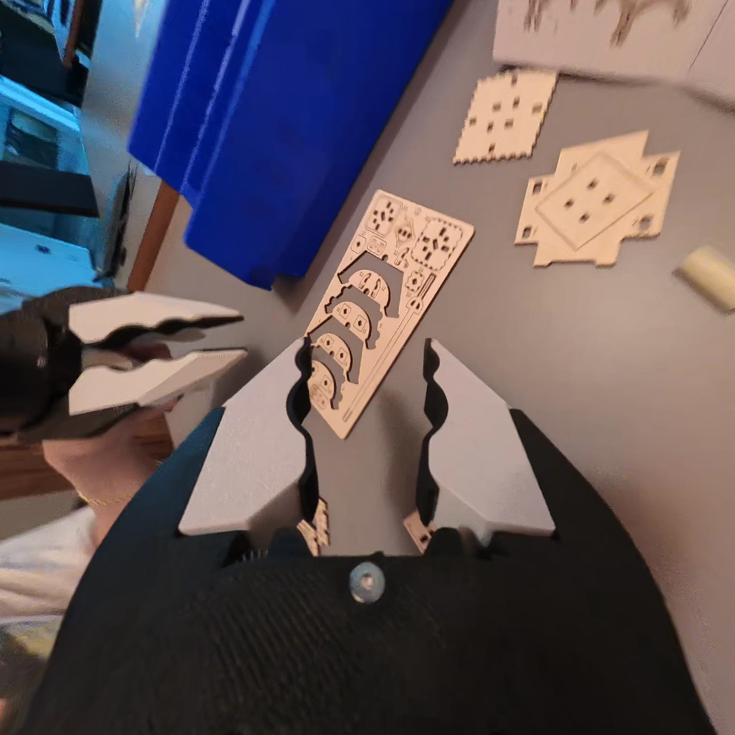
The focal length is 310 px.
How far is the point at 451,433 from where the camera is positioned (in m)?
0.082

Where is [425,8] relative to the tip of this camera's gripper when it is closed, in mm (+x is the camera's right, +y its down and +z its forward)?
(37, -214, 44)

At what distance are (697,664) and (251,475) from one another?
179 millimetres

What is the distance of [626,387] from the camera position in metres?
0.135

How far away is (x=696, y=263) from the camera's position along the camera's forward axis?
0.118 meters

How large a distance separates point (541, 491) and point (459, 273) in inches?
5.76

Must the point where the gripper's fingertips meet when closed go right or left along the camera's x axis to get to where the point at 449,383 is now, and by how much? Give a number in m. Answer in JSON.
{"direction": "right", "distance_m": 0.027}

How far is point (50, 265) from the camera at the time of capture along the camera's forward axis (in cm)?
372.3

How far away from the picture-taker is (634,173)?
0.447ft

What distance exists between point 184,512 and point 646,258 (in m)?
0.190

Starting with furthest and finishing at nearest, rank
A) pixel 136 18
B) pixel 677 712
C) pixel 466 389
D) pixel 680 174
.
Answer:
1. pixel 136 18
2. pixel 680 174
3. pixel 466 389
4. pixel 677 712

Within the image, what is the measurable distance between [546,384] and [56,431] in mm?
269

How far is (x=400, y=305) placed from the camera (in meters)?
0.208

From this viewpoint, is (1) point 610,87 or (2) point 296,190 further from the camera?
(2) point 296,190

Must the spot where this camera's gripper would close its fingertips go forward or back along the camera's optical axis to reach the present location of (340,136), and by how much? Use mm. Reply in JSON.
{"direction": "forward", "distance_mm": 62}

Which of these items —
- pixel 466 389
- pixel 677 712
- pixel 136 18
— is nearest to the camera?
pixel 677 712

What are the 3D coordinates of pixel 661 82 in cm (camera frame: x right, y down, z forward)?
(12.9, -12.5, 13.5)

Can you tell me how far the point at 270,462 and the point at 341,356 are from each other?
0.167 meters

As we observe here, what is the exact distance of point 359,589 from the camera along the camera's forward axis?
0.172 ft

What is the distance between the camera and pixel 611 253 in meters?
0.139

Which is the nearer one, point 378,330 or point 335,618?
point 335,618

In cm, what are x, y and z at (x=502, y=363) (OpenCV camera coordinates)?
(7.3, -0.2, 16.7)

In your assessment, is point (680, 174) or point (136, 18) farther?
point (136, 18)

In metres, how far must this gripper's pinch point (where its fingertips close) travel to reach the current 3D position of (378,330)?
0.067

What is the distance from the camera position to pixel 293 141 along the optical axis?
7.71 inches

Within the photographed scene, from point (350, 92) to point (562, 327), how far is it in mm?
197

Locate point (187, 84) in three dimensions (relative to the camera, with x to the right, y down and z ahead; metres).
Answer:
(-0.170, -0.267, 0.291)
